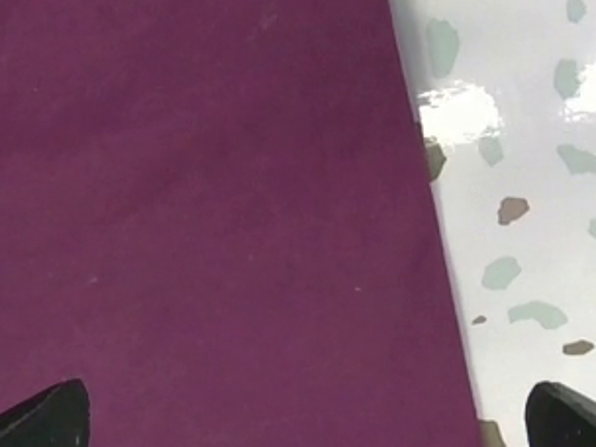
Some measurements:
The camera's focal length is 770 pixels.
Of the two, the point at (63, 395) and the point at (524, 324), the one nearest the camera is the point at (63, 395).
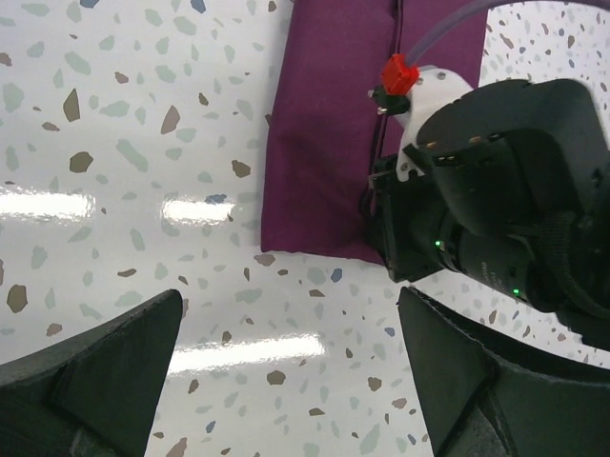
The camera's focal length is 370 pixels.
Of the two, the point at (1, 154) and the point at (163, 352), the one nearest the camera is the point at (163, 352).
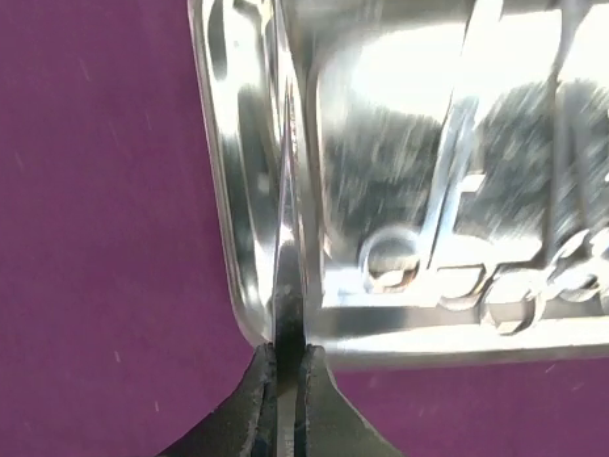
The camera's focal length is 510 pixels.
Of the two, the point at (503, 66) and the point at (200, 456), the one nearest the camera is the point at (200, 456).
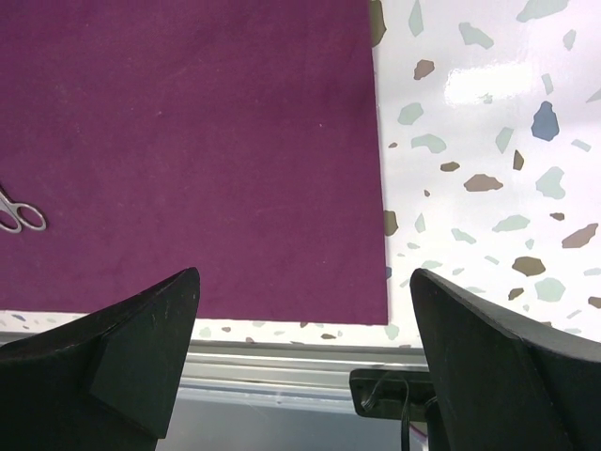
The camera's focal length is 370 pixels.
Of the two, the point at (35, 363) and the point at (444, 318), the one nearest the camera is the point at (35, 363).
